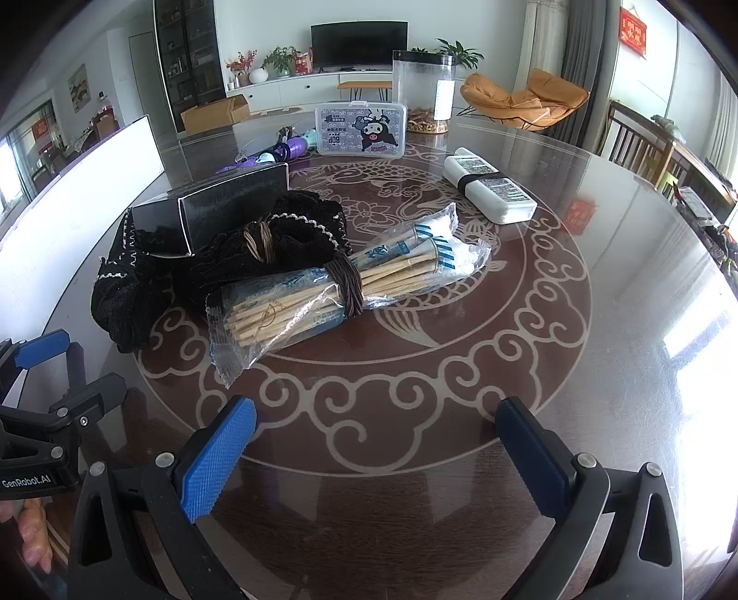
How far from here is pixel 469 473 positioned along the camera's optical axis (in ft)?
0.32

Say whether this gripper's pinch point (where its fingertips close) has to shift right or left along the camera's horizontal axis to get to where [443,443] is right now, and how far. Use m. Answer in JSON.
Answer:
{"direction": "right", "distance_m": 0.028}

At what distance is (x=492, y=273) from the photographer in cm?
16.3

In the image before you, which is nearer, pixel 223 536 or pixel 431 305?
pixel 223 536

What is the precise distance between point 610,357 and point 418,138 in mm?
322

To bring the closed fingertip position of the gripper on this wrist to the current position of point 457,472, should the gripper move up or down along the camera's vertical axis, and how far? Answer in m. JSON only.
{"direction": "down", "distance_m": 0.026}

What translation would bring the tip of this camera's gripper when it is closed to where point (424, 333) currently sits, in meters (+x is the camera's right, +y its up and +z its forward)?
(0.024, 0.029, 0.009)

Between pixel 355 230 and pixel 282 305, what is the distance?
93 millimetres

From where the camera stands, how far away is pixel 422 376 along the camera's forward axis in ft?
0.41

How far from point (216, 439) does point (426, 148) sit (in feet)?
1.10

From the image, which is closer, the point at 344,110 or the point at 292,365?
the point at 292,365

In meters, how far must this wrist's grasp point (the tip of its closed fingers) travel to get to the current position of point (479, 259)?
0.08

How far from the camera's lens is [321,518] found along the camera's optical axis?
89 millimetres

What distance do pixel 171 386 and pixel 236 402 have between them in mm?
56

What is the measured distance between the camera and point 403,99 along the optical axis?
11.71 inches

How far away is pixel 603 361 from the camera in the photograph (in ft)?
0.41

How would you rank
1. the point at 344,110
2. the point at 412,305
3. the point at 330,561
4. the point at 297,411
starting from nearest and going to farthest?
1. the point at 330,561
2. the point at 297,411
3. the point at 412,305
4. the point at 344,110

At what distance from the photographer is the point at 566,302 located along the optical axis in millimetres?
151

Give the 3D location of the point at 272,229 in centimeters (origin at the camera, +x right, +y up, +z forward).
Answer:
(-5.5, 4.8, 14.2)

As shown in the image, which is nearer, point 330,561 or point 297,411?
point 330,561

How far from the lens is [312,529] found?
86mm

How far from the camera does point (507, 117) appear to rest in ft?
4.23

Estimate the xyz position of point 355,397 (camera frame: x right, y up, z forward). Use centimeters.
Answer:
(-0.8, -3.4, 12.0)

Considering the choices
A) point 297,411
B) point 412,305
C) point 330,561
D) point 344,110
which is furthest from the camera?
point 344,110

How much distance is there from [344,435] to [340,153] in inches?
10.47

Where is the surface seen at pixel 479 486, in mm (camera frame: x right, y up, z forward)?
(43, -68, 95)

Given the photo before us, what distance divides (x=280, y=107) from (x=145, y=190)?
2793 millimetres
